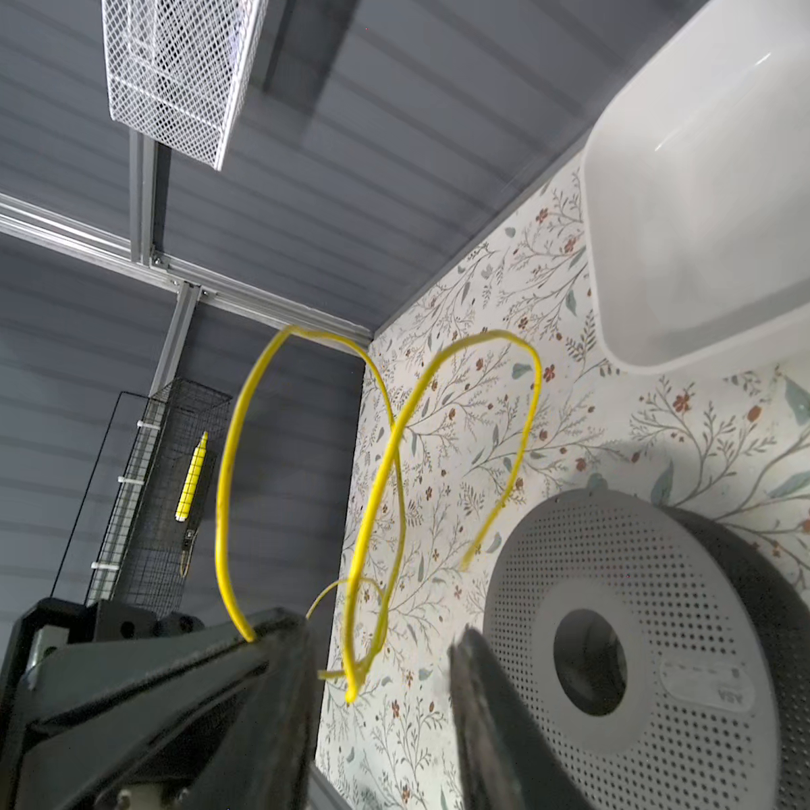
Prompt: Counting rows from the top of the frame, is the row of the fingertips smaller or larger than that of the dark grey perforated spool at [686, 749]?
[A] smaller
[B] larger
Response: [A]

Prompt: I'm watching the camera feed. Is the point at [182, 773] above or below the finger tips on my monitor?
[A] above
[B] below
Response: [B]

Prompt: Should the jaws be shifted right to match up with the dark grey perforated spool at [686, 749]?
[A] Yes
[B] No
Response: [A]

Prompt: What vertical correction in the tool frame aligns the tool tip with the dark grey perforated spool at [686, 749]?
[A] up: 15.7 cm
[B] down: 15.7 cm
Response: [B]

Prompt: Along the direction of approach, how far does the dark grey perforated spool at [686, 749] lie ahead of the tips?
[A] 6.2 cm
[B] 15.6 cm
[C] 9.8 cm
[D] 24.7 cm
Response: [A]

